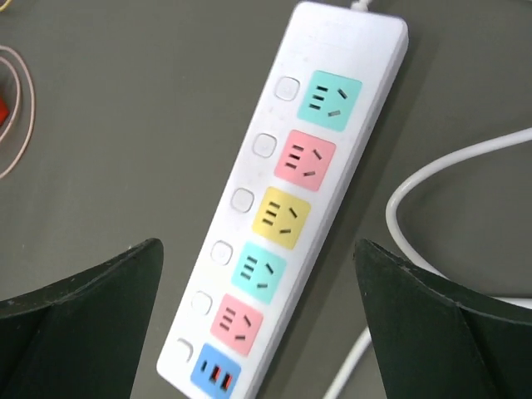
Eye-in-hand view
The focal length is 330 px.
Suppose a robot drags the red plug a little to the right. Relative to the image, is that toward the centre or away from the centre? toward the centre
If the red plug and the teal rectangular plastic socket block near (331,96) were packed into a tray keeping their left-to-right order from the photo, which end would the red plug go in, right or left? left
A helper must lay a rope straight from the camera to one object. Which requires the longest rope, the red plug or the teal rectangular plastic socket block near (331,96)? the red plug
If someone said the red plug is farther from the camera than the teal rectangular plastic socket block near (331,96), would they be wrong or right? right
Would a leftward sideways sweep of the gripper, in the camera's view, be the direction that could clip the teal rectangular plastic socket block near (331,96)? no
